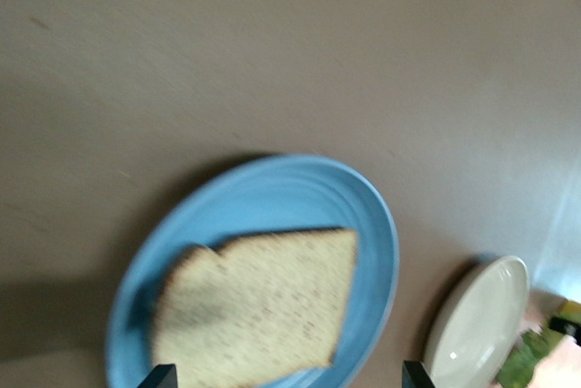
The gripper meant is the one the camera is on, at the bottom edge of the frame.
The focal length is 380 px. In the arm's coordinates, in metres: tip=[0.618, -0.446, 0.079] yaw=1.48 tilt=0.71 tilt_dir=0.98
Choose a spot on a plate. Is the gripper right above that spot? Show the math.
Plate: pixel (288, 191)
Where the gripper would land: (220, 297)
Gap right in the image ≈ 0.056 m
Gap up in the image ≈ 0.050 m
Image right, in the arm's axes = (cos(yaw), sin(yaw)) = (cos(1.48), sin(1.48)) = (0.091, 0.996)
Image up, in the arm's axes = (-sin(yaw), cos(yaw)) = (-0.996, 0.091)
Move = gap right × image right + gap up × image up = 0.056 × (0.091, 0.996) + 0.050 × (-0.996, 0.091) = (-0.045, 0.060) m
Target = tip + move = (0.618, -0.446) + (-0.045, 0.060) = (0.573, -0.386) m
Distance to move = √((-0.045)² + 0.060²) = 0.075 m
Lined up (within 0.02 m)? 0.075 ≥ 0.02, so no
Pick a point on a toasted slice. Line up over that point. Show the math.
Toasted slice: pixel (248, 314)
Where the gripper would land: (220, 297)
Gap right in the image ≈ 0.017 m
Gap up in the image ≈ -0.020 m
Image right, in the arm's axes = (cos(yaw), sin(yaw)) = (cos(1.48), sin(1.48)) = (0.091, 0.996)
Image up, in the arm's axes = (-sin(yaw), cos(yaw)) = (-0.996, 0.091)
Move = gap right × image right + gap up × image up = 0.017 × (0.091, 0.996) + (-0.020) × (-0.996, 0.091) = (0.021, 0.015) m
Target = tip + move = (0.618, -0.446) + (0.021, 0.015) = (0.639, -0.431) m
Distance to move = √(0.021² + 0.015²) = 0.026 m
Lined up before moving (within 0.02 m)? 0.026 ≥ 0.02, so no
